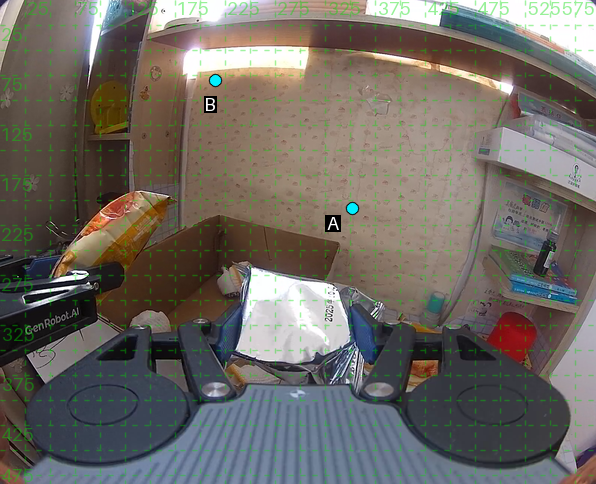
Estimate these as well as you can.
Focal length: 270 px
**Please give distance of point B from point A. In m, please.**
About 0.369 metres

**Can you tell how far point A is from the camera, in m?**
About 0.466 metres

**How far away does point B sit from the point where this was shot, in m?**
About 0.470 metres

